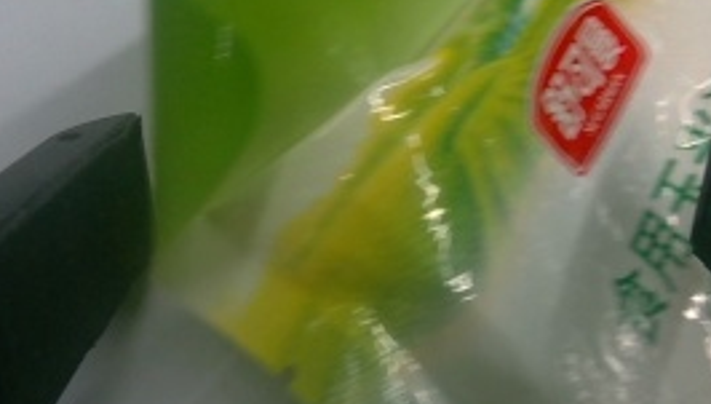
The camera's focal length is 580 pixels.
- depth reading for the spot at column 196, row 375: 9.4 cm.
- the spot at column 241, row 383 z-depth: 9.6 cm.
- far object the spot at column 188, row 215 vs the spot at column 134, row 54: The spot at column 134, row 54.
- the spot at column 36, row 94 depth from viewpoint: 10.3 cm.
